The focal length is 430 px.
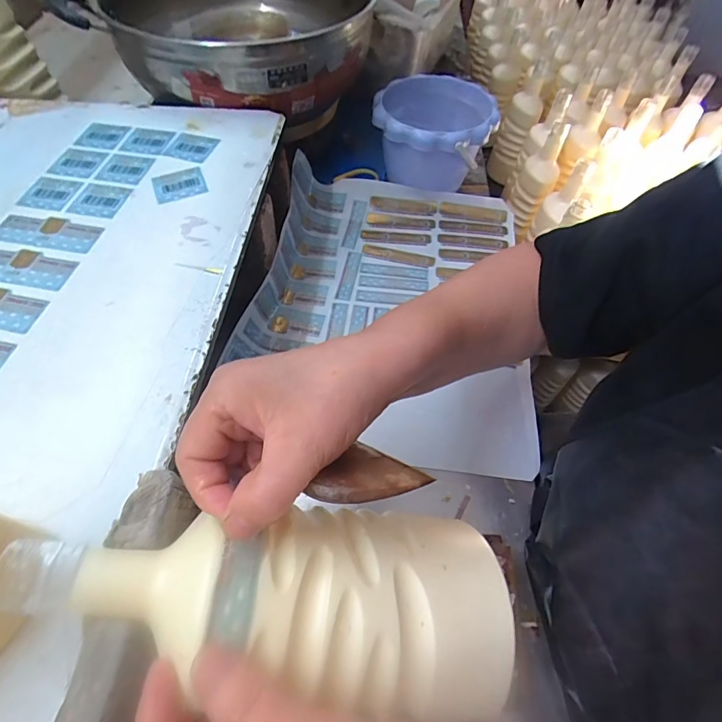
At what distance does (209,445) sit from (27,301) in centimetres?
24.3

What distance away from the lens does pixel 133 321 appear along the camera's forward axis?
0.331 m

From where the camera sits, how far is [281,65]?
0.443m

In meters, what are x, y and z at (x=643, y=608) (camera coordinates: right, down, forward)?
(0.149, 0.130, 0.229)

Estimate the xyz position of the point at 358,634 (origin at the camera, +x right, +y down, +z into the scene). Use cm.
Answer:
(-0.1, 13.1, 20.7)

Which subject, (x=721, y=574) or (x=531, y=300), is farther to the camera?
(x=531, y=300)

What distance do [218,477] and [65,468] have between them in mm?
131

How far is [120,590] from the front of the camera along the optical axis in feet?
0.664

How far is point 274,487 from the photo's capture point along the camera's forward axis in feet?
0.640

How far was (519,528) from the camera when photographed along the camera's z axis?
37.7cm

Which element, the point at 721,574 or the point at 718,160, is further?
the point at 718,160

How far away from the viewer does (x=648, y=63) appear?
40.13 inches

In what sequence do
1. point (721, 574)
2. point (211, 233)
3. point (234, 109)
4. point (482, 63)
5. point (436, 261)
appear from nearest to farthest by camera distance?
1. point (721, 574)
2. point (211, 233)
3. point (234, 109)
4. point (436, 261)
5. point (482, 63)

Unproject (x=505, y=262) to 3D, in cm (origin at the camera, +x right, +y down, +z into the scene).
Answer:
(10.9, -7.4, 32.7)

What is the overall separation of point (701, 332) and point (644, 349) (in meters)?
0.035

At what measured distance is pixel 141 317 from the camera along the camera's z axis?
1.092 ft

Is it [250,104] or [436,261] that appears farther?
[436,261]

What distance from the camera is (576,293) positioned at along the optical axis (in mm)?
298

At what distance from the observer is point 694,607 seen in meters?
0.204

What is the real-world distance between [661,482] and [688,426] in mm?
32

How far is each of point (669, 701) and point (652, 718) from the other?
0.016 meters

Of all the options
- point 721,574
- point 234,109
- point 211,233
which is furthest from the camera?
point 234,109

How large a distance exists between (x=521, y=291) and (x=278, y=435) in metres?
0.203
